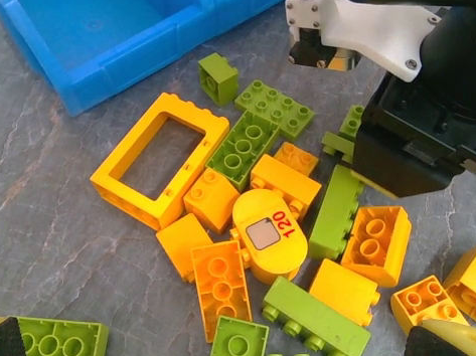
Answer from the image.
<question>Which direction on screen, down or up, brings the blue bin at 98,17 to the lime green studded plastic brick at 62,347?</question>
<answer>down</answer>
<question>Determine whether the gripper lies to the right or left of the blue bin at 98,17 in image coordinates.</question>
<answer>right</answer>
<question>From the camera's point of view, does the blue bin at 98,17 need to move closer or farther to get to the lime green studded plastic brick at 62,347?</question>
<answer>closer</answer>
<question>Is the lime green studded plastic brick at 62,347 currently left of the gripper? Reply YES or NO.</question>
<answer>YES</answer>
